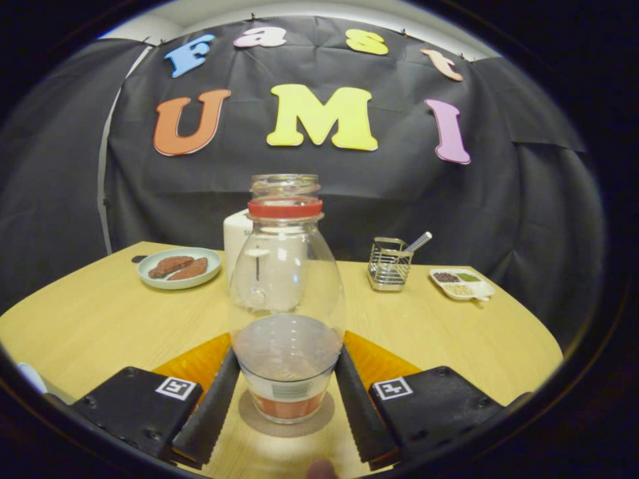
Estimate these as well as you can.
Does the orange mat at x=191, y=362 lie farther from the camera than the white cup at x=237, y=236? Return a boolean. False
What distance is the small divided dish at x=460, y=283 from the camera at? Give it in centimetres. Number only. 44
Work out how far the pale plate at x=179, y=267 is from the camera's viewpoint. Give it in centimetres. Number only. 42
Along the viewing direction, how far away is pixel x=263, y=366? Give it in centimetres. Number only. 9
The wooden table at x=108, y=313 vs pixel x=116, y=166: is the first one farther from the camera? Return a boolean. False
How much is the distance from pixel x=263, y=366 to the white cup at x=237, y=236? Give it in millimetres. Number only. 221
